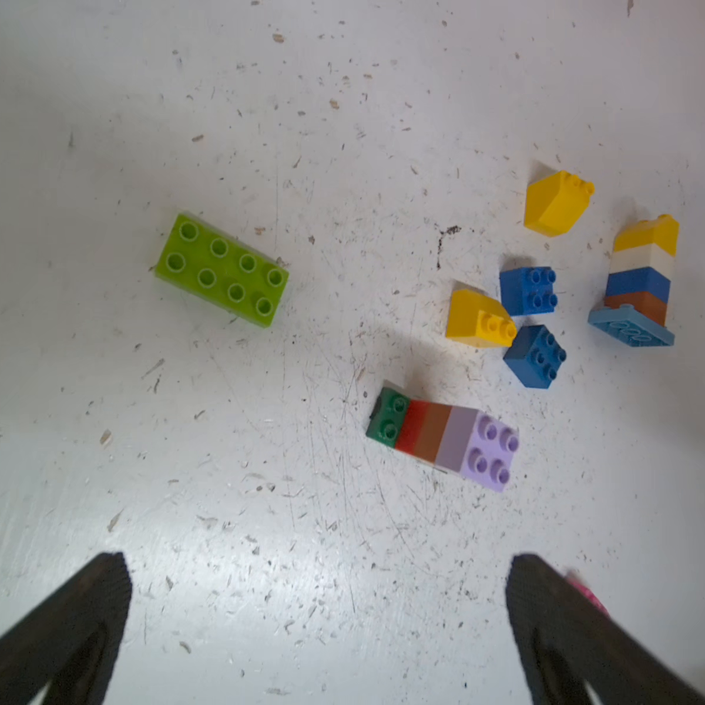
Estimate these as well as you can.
Operator: Would the brown lego brick @ (647, 304) have to shift right in the image to move horizontally toward the yellow brick @ (482, 326)?
Robot: no
Operator: A tool is carried from the brown lego brick @ (647, 304) straight over to the lime oblong brick @ (208, 262). Does it head right or left in the picture?
Robot: left
Operator: Making a collage where they overlap and the real depth order is kept, which of the brown lego brick @ (647, 304) or the lime oblong brick @ (208, 262) goes in front?
Robot: the lime oblong brick
Operator: Exchanging the yellow brick @ (482, 326) with the lime oblong brick @ (208, 262), does the yellow brick @ (482, 326) travel toward the image's left or right side?
Robot: left
